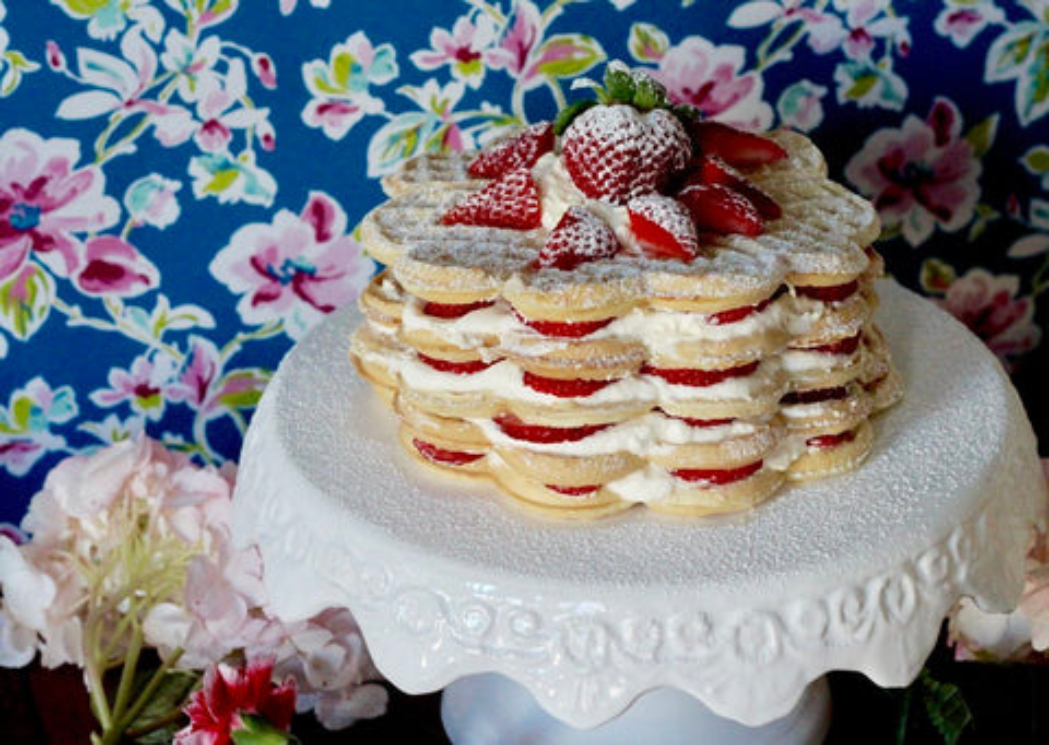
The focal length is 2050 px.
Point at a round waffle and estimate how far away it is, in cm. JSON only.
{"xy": [628, 324], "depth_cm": 65.9}
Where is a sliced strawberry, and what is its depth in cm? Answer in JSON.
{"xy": [545, 431], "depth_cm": 66.1}
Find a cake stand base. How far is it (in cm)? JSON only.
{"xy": [639, 722], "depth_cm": 70.5}
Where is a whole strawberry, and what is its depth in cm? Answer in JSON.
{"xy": [623, 140], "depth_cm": 68.8}
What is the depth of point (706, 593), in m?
0.623
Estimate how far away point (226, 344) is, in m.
0.909
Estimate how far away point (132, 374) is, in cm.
90.7
